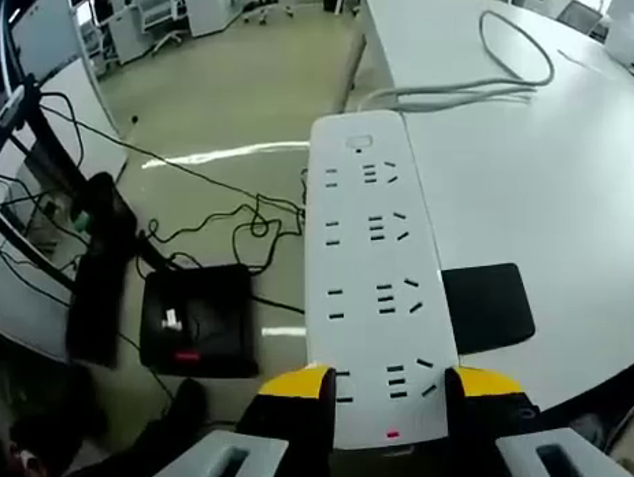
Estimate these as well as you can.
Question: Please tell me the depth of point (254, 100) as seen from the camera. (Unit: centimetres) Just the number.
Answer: 157.9

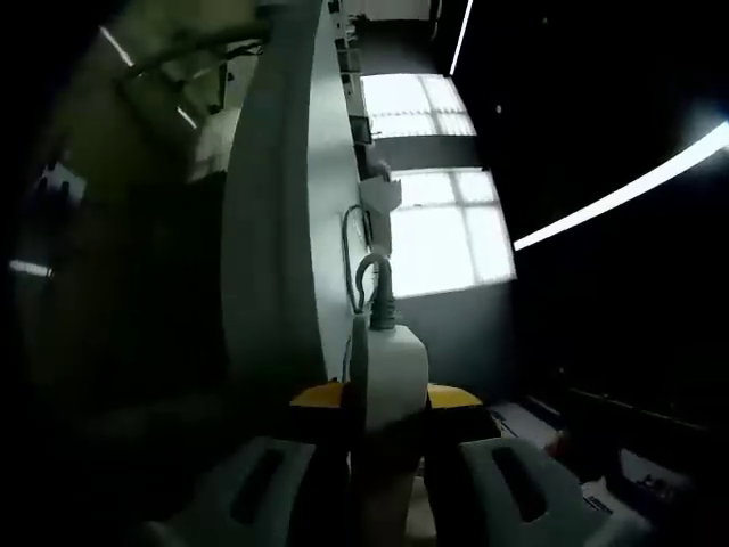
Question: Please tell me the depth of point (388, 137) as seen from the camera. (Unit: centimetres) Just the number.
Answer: 300.9

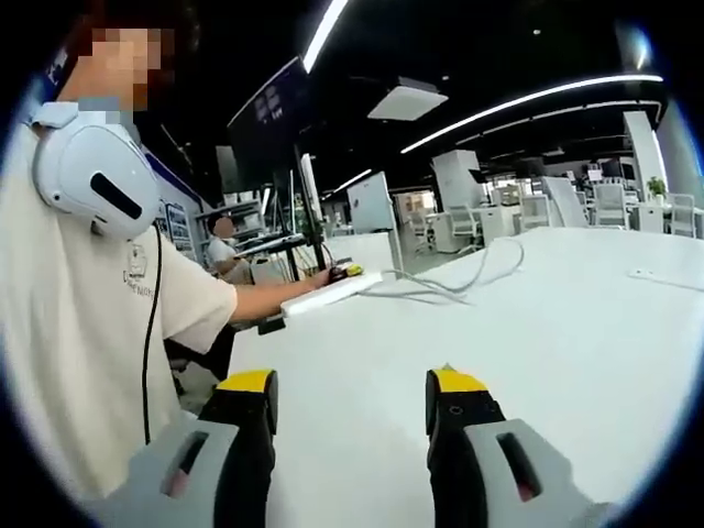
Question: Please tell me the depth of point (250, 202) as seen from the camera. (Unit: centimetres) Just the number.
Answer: 434.2

